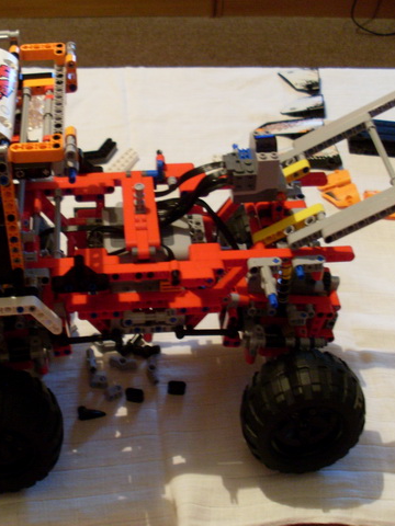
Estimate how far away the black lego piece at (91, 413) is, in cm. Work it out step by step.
Opposite edges: (77, 413), (106, 413)
Physical size ≈ 2.5 cm
Size in the image = 106 - 77 = 29 px
Focal length ≈ 770 px
Distance = focal length · physical size / size in the image = 770 · 2.5 / 29 = 66.4 cm
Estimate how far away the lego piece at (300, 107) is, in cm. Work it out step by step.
Opposite edges: (280, 111), (324, 111)
Physical size ≈ 5.8 cm
Size in the image = 324 - 280 = 44 px
Distance = focal length · physical size / size in the image = 770 · 5.8 / 44 = 101.5 cm
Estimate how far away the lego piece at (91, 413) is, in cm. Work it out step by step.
Opposite edges: (77, 413), (106, 413)
Physical size ≈ 2.5 cm
Size in the image = 106 - 77 = 29 px
Distance = focal length · physical size / size in the image = 770 · 2.5 / 29 = 66.4 cm
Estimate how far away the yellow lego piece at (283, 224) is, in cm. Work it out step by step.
Opposite edges: (253, 243), (324, 208)
Physical size ≈ 5.9 cm
Size in the image = √((324 - 253)² + (243 - 208)²) = 79 px
Distance = focal length · physical size / size in the image = 770 · 5.9 / 79 = 57.5 cm
